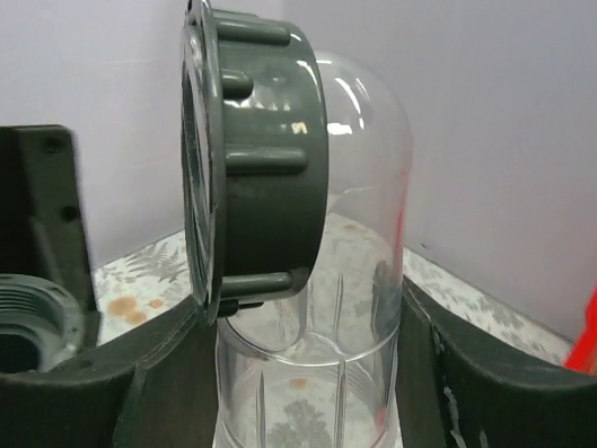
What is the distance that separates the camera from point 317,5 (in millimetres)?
821

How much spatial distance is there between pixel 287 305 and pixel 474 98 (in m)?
0.65

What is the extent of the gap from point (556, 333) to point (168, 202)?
75.0 centimetres

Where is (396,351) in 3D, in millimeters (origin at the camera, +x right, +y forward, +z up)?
(28, 126, -37)

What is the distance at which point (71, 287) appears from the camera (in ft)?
0.63

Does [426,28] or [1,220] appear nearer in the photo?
[1,220]

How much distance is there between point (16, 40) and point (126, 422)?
0.73 meters

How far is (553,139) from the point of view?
1.972 feet

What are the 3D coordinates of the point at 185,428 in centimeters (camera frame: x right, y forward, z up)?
(-2.4, 9.3, -4.3)

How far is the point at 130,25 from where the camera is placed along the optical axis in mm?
716

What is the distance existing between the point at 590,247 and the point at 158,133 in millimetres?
742

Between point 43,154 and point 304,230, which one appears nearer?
point 304,230

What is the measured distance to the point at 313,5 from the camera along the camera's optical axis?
0.83 meters

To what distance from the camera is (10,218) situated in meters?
0.21

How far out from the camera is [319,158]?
0.293 feet

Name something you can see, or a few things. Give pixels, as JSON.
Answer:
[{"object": "clear elbow", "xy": [314, 322]}]

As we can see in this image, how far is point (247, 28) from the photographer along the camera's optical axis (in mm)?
91

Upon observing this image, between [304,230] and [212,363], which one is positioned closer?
[304,230]
